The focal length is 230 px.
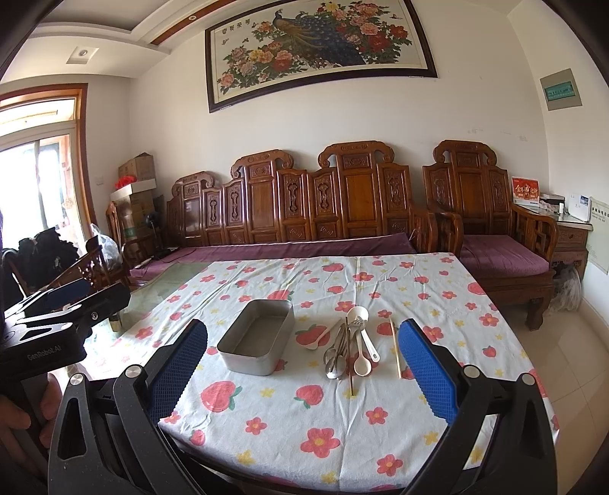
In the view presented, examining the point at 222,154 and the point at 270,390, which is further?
the point at 222,154

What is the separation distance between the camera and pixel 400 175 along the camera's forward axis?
4.549ft

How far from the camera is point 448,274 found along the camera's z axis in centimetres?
67.3

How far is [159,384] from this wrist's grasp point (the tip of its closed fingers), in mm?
85

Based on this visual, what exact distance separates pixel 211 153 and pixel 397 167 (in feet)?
4.852

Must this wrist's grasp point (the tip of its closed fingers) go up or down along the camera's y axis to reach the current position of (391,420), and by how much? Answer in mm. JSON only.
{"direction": "down", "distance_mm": 219}

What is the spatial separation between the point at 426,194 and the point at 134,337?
1.696 meters

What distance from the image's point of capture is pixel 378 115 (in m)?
1.338

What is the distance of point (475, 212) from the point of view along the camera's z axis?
1253 millimetres

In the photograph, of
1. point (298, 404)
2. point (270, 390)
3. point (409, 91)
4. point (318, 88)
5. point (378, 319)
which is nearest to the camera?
point (298, 404)

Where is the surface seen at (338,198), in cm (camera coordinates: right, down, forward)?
(23.9, -38.9, 153.0)

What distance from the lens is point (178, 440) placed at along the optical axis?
26.9 cm

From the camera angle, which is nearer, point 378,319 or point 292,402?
point 292,402

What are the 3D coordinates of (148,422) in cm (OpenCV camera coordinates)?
(-4.5, 4.8, 4.4)

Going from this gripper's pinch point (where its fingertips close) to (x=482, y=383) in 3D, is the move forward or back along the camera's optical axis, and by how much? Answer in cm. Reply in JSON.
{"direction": "back", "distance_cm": 7.3}

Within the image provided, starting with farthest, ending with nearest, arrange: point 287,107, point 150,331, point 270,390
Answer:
point 287,107, point 150,331, point 270,390

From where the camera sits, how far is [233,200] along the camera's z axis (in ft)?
5.773

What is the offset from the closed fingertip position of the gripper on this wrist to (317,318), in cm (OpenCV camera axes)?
(3.5, 12.0, 45.2)

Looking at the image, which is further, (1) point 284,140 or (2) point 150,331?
(1) point 284,140

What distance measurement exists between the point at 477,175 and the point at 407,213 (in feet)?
2.033

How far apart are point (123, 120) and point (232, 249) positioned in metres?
2.173

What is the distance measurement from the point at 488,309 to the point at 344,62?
1.710 m

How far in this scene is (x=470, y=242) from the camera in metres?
1.107

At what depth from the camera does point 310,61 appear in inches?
50.28

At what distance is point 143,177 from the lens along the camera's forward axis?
6.005ft

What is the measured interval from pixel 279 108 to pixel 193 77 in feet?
3.272

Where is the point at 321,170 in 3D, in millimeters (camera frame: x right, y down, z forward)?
(128, -597, 1539)
